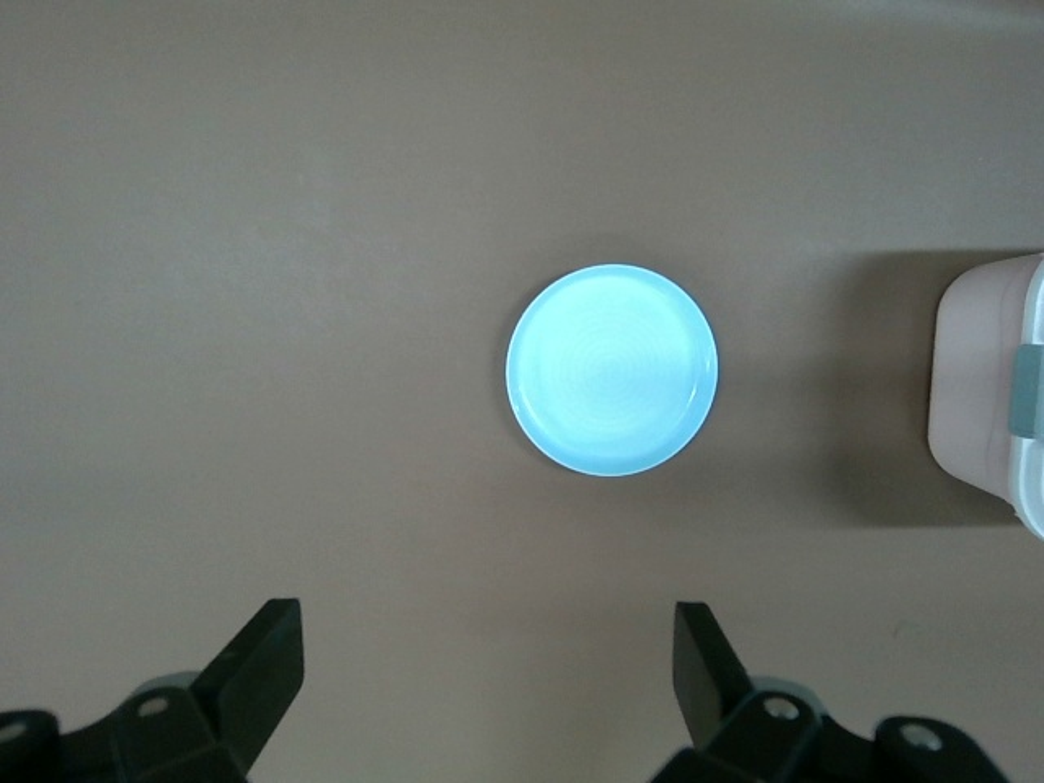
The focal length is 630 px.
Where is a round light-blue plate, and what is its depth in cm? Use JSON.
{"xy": [612, 369], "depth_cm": 56.9}
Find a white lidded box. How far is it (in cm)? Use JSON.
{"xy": [995, 400], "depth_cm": 47.7}
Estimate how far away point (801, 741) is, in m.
0.097
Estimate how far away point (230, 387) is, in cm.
56.3
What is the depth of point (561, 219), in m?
0.555
